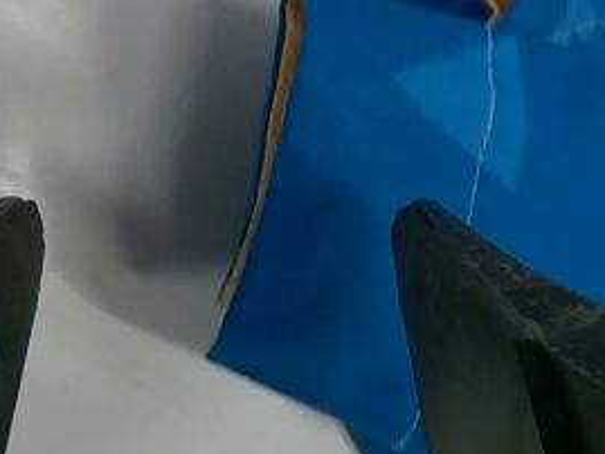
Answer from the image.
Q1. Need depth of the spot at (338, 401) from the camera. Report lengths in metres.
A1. 0.179 meters, roughly.

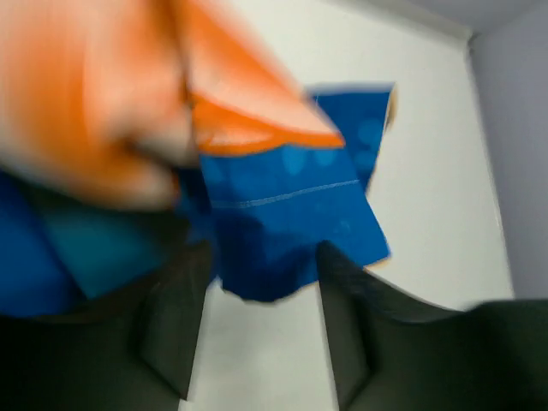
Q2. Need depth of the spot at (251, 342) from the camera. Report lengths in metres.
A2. 0.277 meters, roughly.

